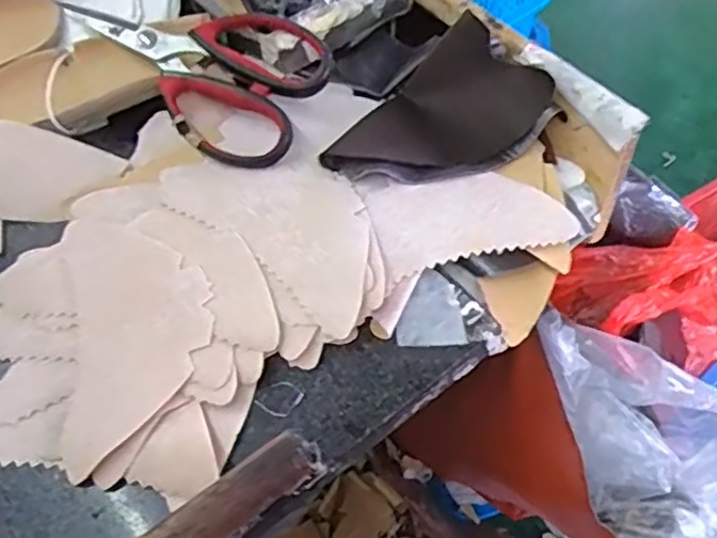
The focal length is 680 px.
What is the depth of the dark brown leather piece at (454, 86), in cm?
43.3
